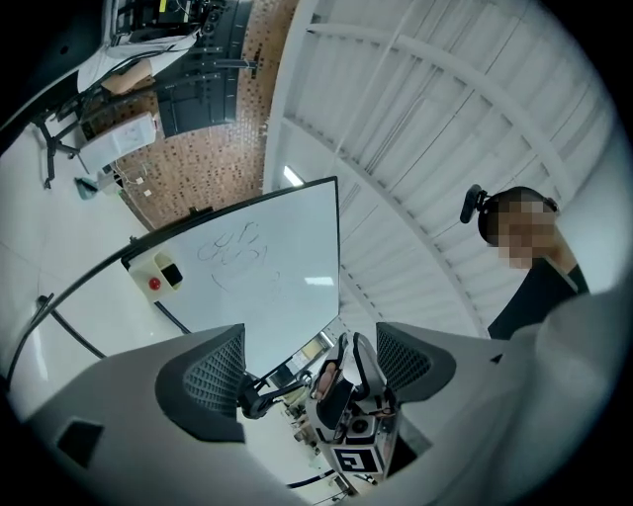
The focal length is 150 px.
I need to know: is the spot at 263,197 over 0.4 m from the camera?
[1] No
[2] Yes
2
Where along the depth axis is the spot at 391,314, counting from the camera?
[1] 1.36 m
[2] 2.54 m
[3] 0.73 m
2
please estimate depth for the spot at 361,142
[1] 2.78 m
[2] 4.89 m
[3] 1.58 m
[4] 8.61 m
3
